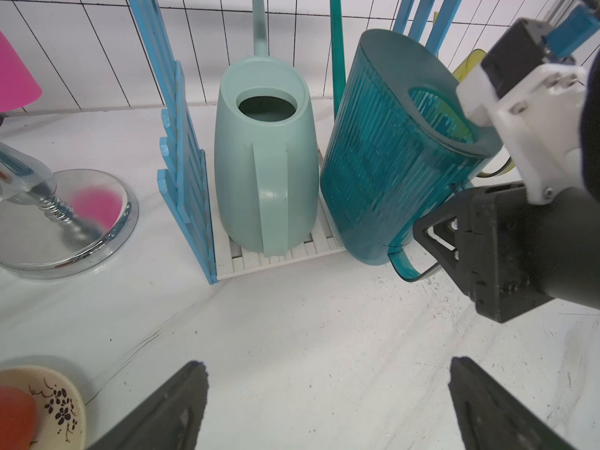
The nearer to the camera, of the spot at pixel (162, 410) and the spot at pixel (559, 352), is the spot at pixel (162, 410).
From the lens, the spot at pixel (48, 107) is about 45.0 centimetres away.
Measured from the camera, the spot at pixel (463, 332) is 32.0 centimetres away.
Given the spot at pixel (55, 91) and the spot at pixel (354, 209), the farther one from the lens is the spot at pixel (55, 91).
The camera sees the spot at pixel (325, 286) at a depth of 33.3 centimetres.
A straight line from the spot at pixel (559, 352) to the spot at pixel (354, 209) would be 34.3 centimetres long.
